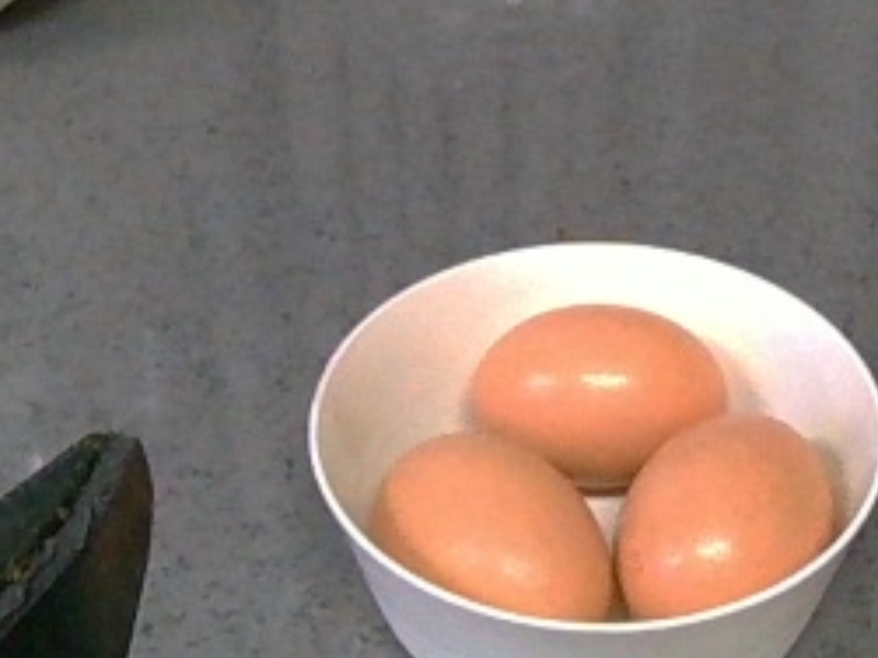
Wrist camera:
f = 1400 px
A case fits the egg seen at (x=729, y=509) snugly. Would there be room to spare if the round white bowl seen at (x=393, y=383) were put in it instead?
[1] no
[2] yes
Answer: 1
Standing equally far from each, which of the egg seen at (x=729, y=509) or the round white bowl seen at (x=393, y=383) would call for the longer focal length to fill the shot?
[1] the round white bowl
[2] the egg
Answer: 2
